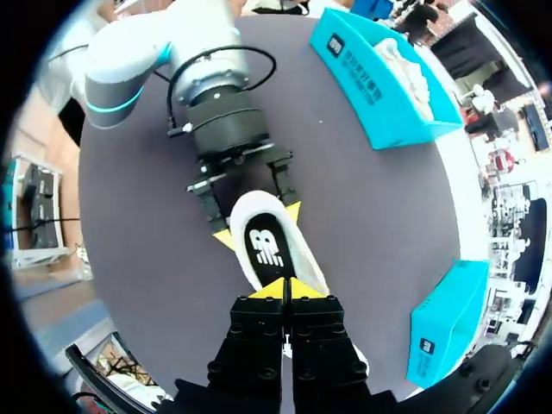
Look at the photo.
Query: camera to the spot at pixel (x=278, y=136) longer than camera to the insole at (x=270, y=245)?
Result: yes
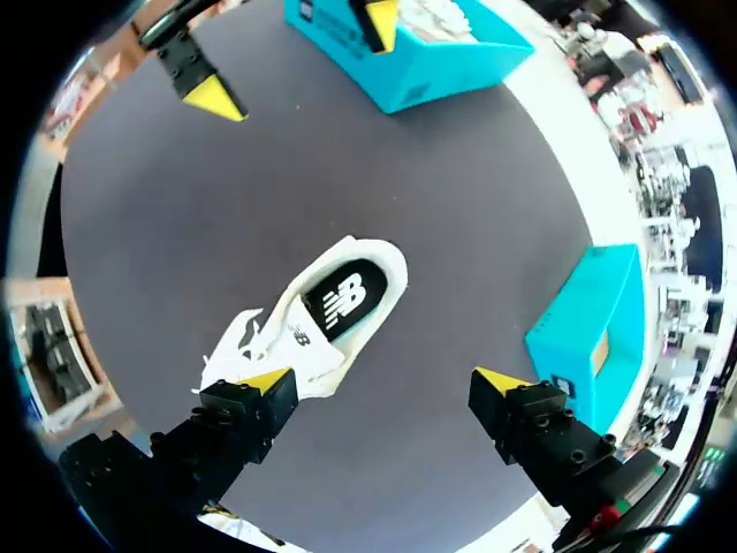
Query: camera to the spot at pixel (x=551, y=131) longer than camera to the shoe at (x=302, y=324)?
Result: yes
